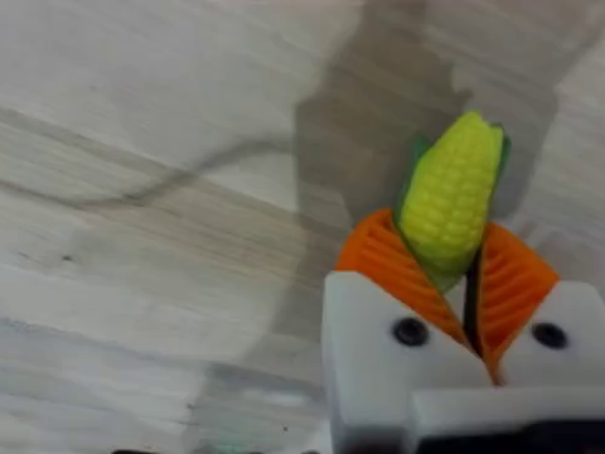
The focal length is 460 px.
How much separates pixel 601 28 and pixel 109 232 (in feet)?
0.730

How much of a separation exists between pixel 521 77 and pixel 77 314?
242mm

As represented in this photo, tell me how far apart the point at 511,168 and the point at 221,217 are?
0.134 metres

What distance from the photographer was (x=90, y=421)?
30.5 cm

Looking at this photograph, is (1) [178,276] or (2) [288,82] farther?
(1) [178,276]

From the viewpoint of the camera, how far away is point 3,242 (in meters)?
0.220

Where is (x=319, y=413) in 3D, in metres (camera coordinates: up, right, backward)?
(-0.125, 0.012, -0.308)

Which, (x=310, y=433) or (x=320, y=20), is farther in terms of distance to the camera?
(x=310, y=433)

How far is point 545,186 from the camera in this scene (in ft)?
0.688

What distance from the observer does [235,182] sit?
0.670ft

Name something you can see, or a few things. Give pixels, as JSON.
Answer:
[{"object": "vegetable", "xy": [450, 201]}]

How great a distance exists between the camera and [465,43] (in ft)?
0.564

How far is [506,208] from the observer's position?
0.712ft

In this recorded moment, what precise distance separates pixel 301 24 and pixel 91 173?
0.109 meters

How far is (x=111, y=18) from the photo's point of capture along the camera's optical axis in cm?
16.5

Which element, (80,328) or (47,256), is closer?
(47,256)

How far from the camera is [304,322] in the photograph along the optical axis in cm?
25.7

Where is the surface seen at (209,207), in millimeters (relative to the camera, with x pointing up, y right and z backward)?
(9, -42, -212)
